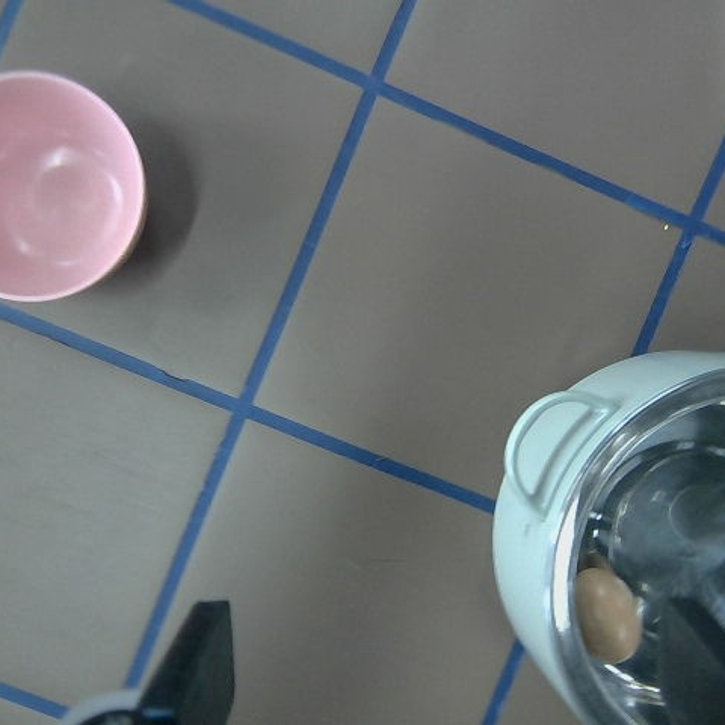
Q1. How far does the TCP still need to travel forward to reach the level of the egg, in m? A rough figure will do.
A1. 0.25 meters

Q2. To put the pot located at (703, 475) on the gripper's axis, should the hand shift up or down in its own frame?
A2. down

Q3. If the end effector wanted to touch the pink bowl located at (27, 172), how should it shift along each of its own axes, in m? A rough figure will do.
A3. left: 0.25 meters, up: 0.15 meters, forward: 0.32 meters

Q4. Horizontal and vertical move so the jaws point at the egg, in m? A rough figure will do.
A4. right: 0.12 meters, down: 0.12 meters

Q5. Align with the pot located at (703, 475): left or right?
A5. right

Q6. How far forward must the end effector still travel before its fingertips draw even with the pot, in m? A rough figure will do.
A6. 0.30 meters

